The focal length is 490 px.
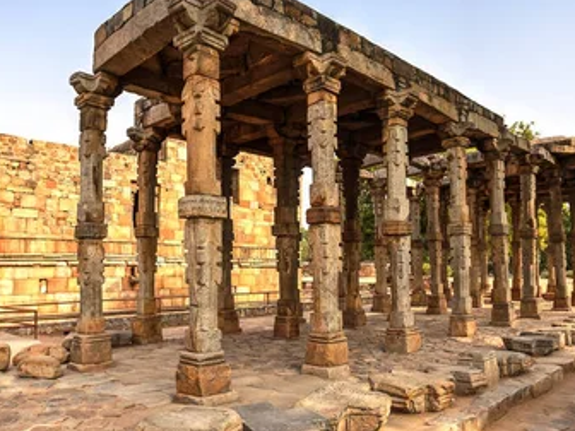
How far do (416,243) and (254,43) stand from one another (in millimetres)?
12758

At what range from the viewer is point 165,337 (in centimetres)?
1060

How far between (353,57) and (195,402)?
5.47 m

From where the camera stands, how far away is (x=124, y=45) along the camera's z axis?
687cm

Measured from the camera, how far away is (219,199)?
18.1ft

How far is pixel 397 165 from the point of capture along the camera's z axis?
8338mm

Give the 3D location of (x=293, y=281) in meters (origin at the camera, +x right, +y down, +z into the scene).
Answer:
(0.15, 1.42, 10.36)

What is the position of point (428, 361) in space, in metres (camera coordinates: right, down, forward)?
(2.18, 2.25, 7.23)

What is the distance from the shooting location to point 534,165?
45.0 ft

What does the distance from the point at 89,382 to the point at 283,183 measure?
5.74m

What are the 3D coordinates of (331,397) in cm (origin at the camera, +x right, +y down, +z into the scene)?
(43, 179, 465)

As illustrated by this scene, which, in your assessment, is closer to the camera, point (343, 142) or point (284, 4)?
point (284, 4)

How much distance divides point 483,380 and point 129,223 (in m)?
12.6

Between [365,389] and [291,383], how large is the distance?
1.22 metres

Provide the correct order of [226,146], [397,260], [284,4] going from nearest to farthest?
[284,4], [397,260], [226,146]

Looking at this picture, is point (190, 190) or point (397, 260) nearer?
point (190, 190)

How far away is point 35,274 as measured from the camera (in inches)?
540

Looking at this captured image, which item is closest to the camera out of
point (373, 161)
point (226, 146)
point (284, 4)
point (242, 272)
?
point (284, 4)

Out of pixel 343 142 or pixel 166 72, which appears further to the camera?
pixel 343 142

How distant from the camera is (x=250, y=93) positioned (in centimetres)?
867

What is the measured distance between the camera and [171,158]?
16764 mm

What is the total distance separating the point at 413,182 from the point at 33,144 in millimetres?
12083

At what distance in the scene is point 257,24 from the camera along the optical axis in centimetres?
621
